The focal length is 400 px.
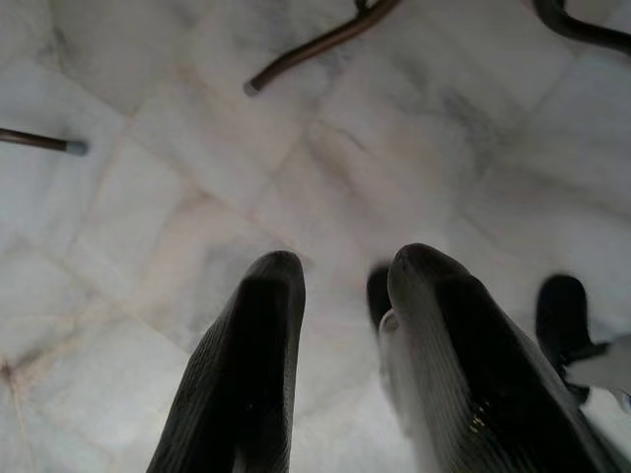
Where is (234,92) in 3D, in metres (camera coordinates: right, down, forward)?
(-0.149, -0.250, 0.692)

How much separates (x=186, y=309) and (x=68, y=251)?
0.812 ft

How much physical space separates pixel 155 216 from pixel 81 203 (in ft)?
0.48

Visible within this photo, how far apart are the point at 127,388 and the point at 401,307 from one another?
2.449 feet

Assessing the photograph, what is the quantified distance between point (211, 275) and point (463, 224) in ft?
1.40

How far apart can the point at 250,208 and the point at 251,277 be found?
0.61 metres

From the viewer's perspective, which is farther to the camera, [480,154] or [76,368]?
[76,368]

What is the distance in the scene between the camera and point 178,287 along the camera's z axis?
690 mm

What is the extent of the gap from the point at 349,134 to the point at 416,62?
16.1cm

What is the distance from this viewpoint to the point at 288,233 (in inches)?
26.36

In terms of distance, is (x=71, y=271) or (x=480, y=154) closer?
(x=480, y=154)

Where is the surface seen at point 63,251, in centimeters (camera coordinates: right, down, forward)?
(-46.4, 2.8, 71.8)

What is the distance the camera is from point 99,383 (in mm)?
704

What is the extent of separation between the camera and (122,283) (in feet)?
2.31

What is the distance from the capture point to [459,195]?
0.64 m

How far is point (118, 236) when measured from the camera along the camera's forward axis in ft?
2.31

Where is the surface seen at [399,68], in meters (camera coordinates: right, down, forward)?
(0.131, -0.277, 0.657)

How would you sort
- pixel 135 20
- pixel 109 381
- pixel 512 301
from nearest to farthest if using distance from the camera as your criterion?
pixel 512 301 → pixel 109 381 → pixel 135 20

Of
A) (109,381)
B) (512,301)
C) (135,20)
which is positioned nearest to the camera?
(512,301)

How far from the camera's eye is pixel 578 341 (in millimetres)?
594

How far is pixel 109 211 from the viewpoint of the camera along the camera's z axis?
0.71 meters

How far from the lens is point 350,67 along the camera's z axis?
664 mm
